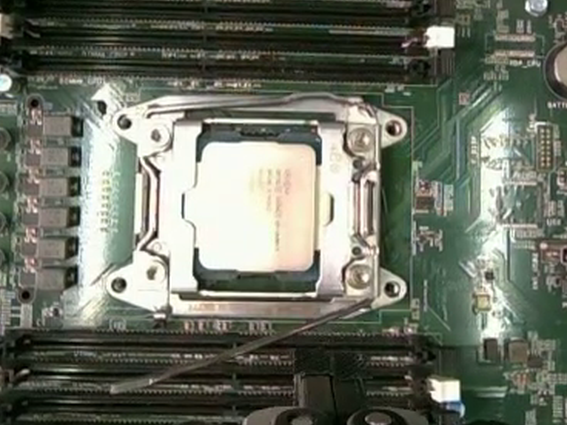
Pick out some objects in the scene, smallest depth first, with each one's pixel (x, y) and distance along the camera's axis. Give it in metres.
black RAM slot: [17, 339]; 0.198 m
silver CPU processor: [248, 207]; 0.205 m

